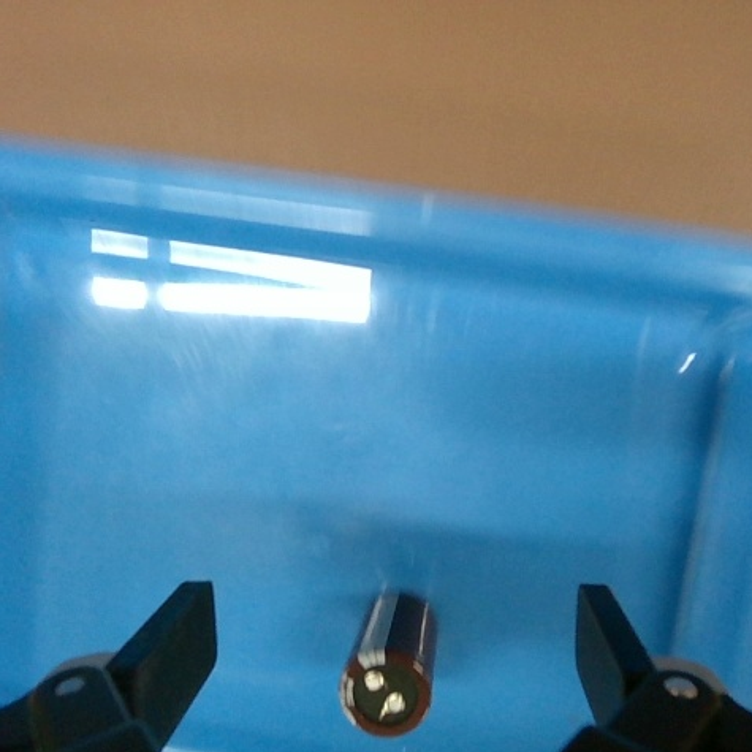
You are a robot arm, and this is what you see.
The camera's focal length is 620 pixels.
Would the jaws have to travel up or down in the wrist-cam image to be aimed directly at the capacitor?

It has to go down to point at the capacitor.

